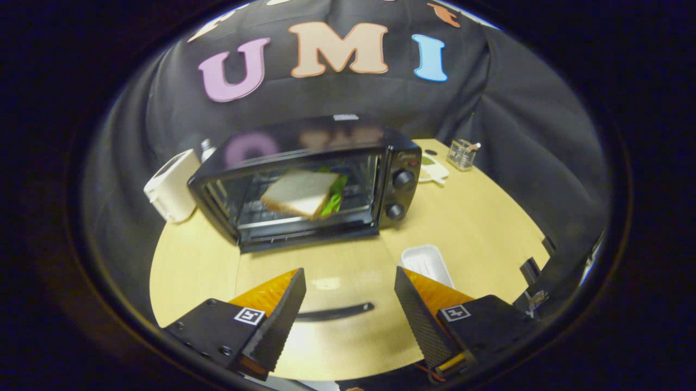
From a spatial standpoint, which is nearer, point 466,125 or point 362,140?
point 362,140

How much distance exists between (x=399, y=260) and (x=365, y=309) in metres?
0.118

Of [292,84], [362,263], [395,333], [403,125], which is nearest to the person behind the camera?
[395,333]

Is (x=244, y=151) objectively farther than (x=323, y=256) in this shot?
No

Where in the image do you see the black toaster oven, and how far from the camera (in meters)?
(310,179), 0.300 meters

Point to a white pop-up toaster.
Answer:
(171, 187)

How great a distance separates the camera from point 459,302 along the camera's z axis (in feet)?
0.244

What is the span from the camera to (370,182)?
11.60 inches

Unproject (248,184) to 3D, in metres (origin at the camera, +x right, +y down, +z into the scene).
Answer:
(-0.231, -0.047, 0.346)

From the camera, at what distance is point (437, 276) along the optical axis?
250 millimetres

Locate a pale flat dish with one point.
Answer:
(434, 172)

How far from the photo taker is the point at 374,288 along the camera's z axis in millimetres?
256

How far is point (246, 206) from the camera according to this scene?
319 mm

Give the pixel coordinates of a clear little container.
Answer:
(462,153)

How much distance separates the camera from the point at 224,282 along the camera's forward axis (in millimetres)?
244

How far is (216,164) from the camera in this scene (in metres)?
0.194

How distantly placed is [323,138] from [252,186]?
0.233 meters

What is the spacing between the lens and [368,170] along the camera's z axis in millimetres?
289

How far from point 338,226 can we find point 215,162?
0.244 m

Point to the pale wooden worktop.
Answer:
(467, 222)

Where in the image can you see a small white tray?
(427, 260)

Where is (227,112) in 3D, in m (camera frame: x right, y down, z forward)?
(-0.483, -0.397, 0.467)

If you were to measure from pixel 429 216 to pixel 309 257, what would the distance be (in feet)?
0.909
